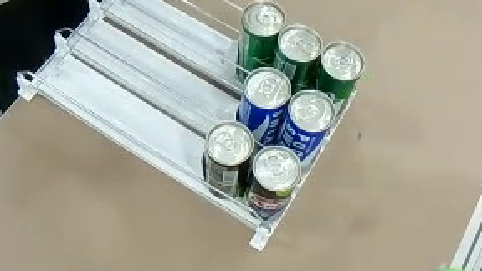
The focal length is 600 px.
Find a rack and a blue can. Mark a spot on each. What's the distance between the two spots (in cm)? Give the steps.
Rack: pixel (144, 71), depth: about 79.5 cm
Blue can: pixel (268, 91), depth: about 64.7 cm
Gap across the image: about 16.9 cm
Depth gap = 79.5 - 64.7 = 14.8 cm
Straight-line distance = sqrt(gap across the image^2 + depth gap^2) = sqrt(16.9^2 + 14.8^2) = 22.5 cm
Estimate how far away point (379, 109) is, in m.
0.819
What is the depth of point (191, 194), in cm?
72.9
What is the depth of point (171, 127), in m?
0.762
